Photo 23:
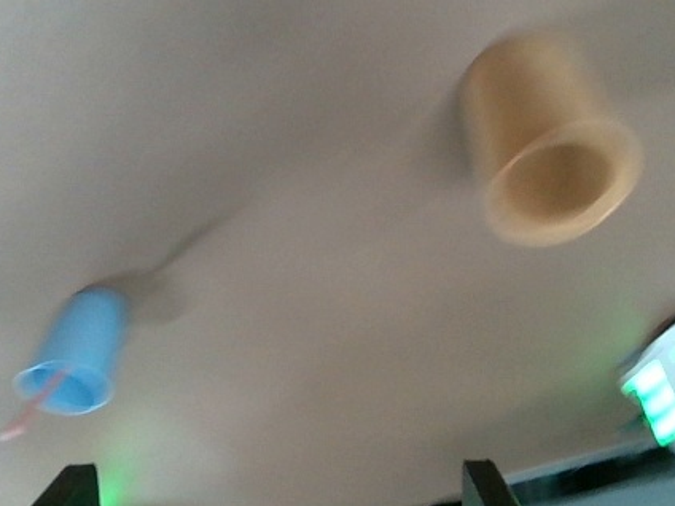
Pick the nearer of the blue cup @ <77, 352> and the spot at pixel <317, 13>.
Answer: the spot at pixel <317, 13>
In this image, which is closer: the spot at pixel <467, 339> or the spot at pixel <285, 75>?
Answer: It's the spot at pixel <285, 75>.
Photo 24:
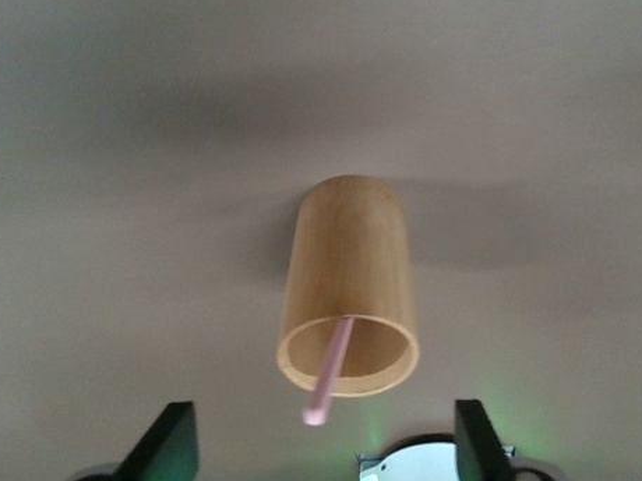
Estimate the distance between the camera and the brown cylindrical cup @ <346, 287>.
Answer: About 303 mm.
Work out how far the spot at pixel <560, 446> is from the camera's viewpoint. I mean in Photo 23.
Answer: Estimated at 816 mm.
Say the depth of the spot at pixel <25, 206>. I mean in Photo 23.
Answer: Roughly 554 mm from the viewpoint.
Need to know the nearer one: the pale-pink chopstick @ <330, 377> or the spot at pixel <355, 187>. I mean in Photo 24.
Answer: That's the pale-pink chopstick @ <330, 377>.
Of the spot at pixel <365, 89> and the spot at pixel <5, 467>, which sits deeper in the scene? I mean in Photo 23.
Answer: The spot at pixel <5, 467> is further.
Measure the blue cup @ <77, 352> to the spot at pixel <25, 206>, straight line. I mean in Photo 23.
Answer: Around 142 mm.
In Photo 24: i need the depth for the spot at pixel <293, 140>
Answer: I'd say 365 mm.
